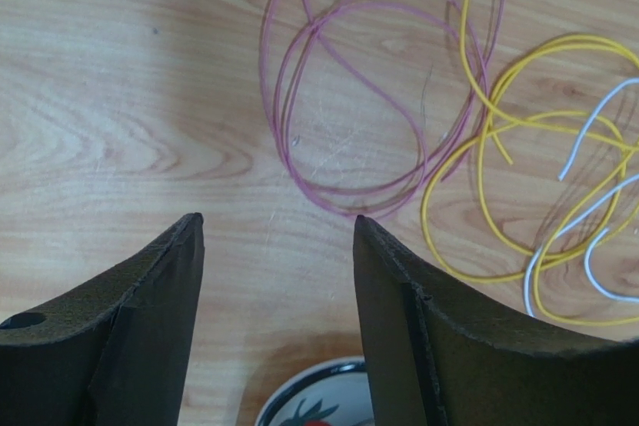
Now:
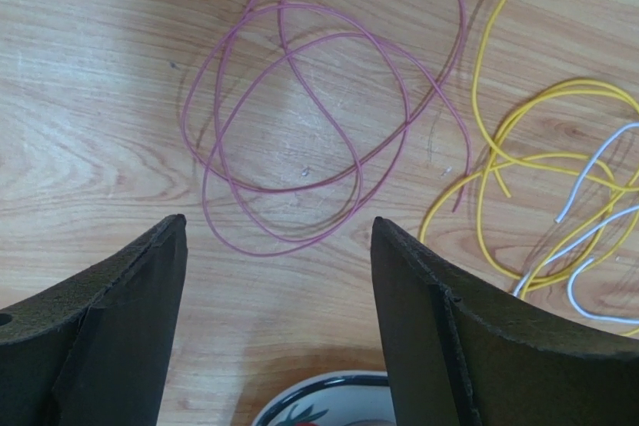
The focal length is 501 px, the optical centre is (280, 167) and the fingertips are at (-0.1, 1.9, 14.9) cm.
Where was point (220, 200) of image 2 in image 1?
[211, 172]
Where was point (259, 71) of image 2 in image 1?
[242, 36]
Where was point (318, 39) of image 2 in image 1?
[299, 1]
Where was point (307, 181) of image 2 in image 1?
[299, 150]
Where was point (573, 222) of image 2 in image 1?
[583, 191]
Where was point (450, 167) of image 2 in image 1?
[445, 133]
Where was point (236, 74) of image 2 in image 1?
[218, 39]
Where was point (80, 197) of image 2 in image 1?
[69, 172]
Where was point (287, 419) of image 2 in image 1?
[295, 416]
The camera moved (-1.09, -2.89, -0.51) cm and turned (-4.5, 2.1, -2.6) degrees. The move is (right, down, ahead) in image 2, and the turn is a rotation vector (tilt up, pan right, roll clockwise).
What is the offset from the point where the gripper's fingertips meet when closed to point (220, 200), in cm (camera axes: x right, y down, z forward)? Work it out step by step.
Match in image 1: (211, 172)
Lens distortion: small
Corrected for the turn = (211, 172) rotated by (4.5, -2.1, 2.6) degrees = (193, 129)
Shift in y = 129 - 200 = -71 px
Pixels from centre = 129 - 167 = -38 px
Depth = (focal length × move down - pixels from centre × move ahead) / shift = (501 × (-2.89) - (-38) × (-0.51)) / (-71) = (-1447.89 - 19.38) / (-71) = -1467.27 / (-71) = 20.7 cm
Right of the camera = (x - centre x) × depth / focal length = (220 - 280) × 20.7 / 501 = -2.5 cm
Down from the camera = (y - centre y) × depth / focal length = (200 - 167) × 20.7 / 501 = 1.4 cm
From the fingertips = (right, down, depth) - fingertips = (-2.5, 1.4, 20.7) - (-0.1, 1.9, 14.9) = (-2.4, -0.5, 5.8) cm
Would closing now pinch that exact spot? no
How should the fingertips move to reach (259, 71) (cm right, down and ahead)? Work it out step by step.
Match in image 1: (242, 36)
Lens distortion: small
Corrected for the turn = (242, 36) rotated by (4.5, -2.1, 2.6) degrees = (229, -10)
Shift in y = -10 - 71 = -81 px
Pixels from centre = -10 - 167 = -177 px
Depth = (focal length × move down - pixels from centre × move ahead) / shift = (501 × (-2.89) - (-177) × (-0.51)) / (-81) = (-1447.89 - 90.27) / (-81) = -1538.16 / (-81) = 19.0 cm
Right of the camera = (x - centre x) × depth / focal length = (259 - 280) × 19.0 / 501 = -0.8 cm
Down from the camera = (y - centre y) × depth / focal length = (71 - 167) × 19.0 / 501 = -3.6 cm
From the fingertips = (right, down, depth) - fingertips = (-0.8, -3.6, 19.0) - (-0.1, 1.9, 14.9) = (-0.7, -5.5, 4.1) cm
Would closing now pinch that exact spot? no
